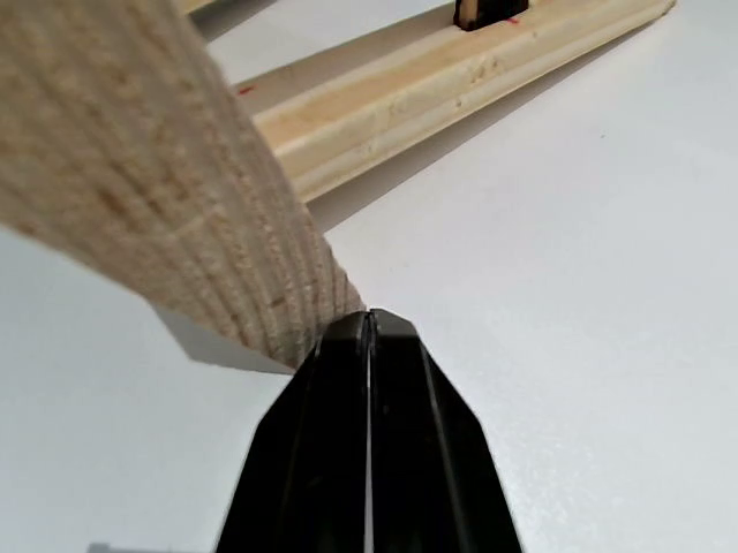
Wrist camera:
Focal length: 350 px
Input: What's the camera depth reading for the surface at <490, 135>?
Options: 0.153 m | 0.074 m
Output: 0.153 m
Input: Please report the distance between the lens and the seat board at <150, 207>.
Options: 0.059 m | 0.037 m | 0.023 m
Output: 0.059 m
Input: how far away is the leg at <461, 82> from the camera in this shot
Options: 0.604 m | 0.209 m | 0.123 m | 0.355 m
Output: 0.123 m
